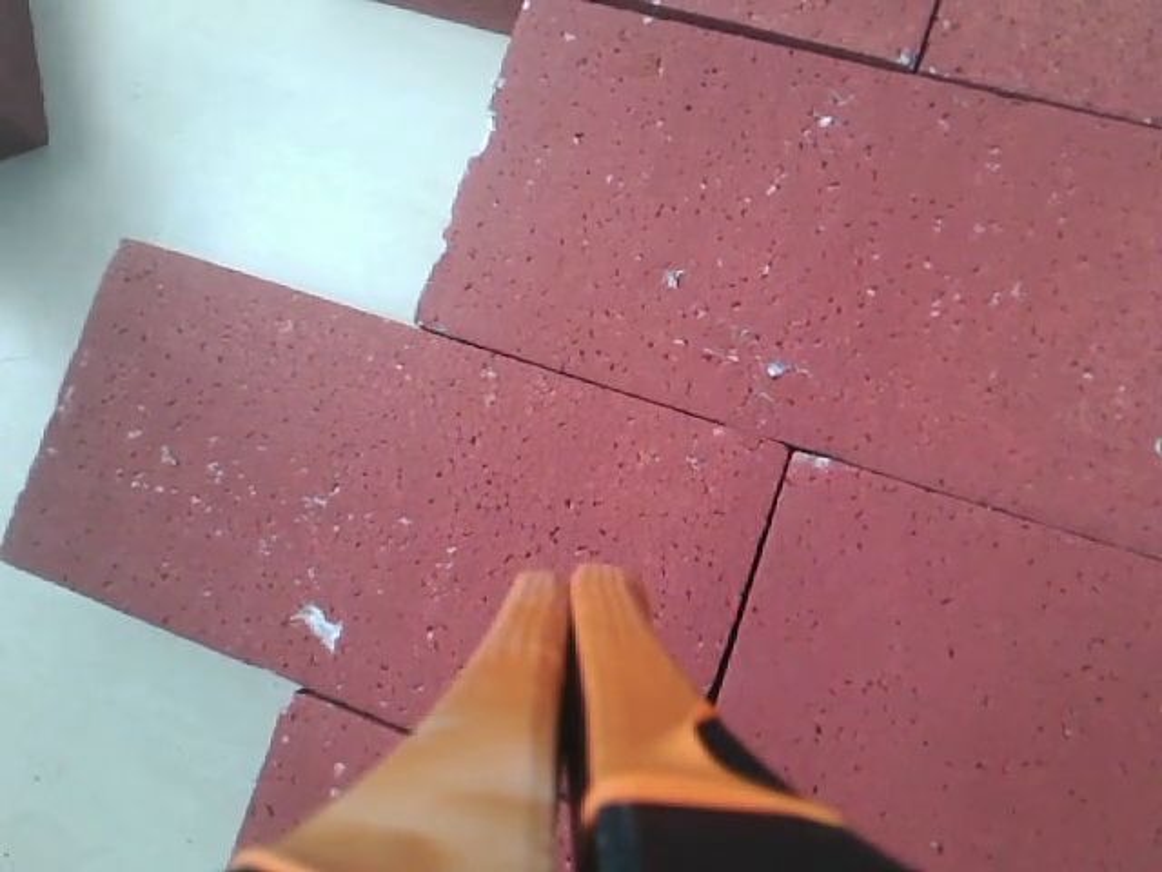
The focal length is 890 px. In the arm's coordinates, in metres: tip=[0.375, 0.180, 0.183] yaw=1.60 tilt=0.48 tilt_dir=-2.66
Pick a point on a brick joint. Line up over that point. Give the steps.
Brick joint: at (758, 558)
Spot straight below the gripper: (677, 543)
Error right in the image ≈ 0.023 m
Error up in the image ≈ -0.004 m
Image right, in the arm's axes = (cos(yaw), sin(yaw)) = (cos(1.60), sin(1.60)) = (-0.029, 1.000)
Image up, in the arm's axes = (-sin(yaw), cos(yaw)) = (-1.000, -0.029)
Move = error right × image right + error up × image up = 0.023 × (-0.029, 1.000) + (-0.004) × (-1.000, -0.029) = (0.003, 0.023) m
Goal = tip + move = (0.375, 0.180) + (0.003, 0.023) = (0.378, 0.203) m
Length of the move = √(0.003² + 0.023²) = 0.023 m
Lined up to begin with (within 0.02 m)? 0.023 ≥ 0.02, so no
